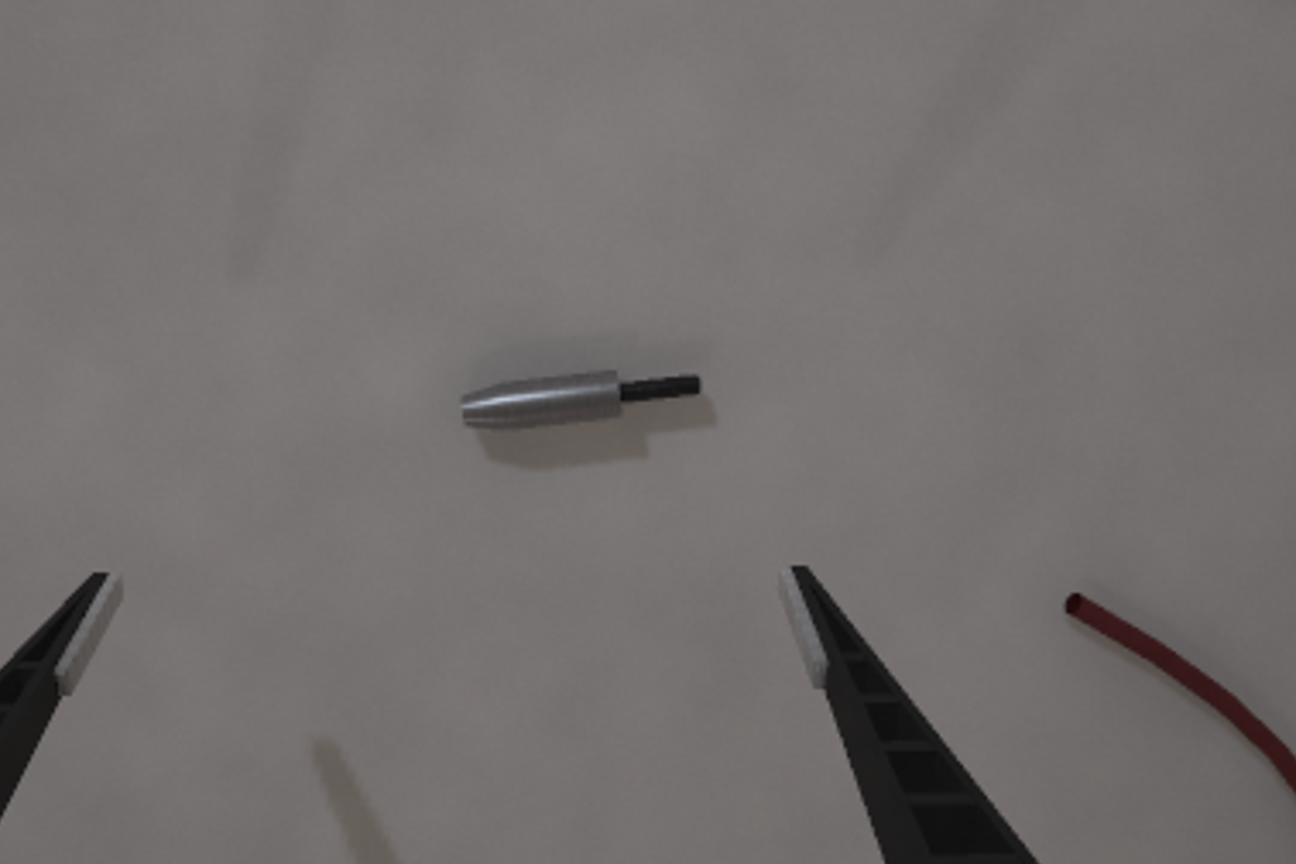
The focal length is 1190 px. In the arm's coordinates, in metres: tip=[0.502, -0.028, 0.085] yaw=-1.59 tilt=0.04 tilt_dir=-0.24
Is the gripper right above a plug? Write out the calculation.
Plug: pixel (567, 399)
Going straight down, the gripper lands at: (459, 472)
Gap right in the picture ≈ 0.019 m
Gap up in the picture ≈ 0.017 m
Picture right, in the arm's axes = (cos(yaw), sin(yaw)) = (cos(-1.59), sin(-1.59)) = (-0.019, -1.000)
Picture up, in the arm's axes = (-sin(yaw), cos(yaw)) = (1.000, -0.019)
Move = gap right × picture right + gap up × picture up = 0.019 × (-0.019, -1.000) + 0.017 × (1.000, -0.019) = (0.017, -0.019) m
Goal = tip + move = (0.502, -0.028) + (0.017, -0.019) = (0.519, -0.047) m
Length of the move = √(0.017² + (-0.019)²) = 0.025 m
Lined up (within 0.02 m)? 0.025 ≥ 0.02, so no
